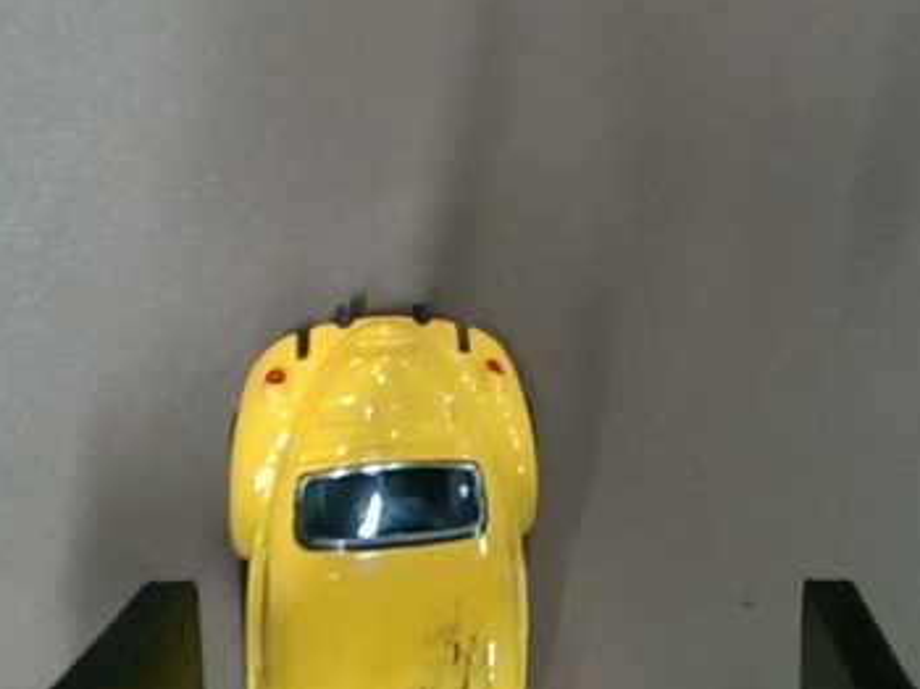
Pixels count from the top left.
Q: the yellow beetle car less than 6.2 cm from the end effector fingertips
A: Yes
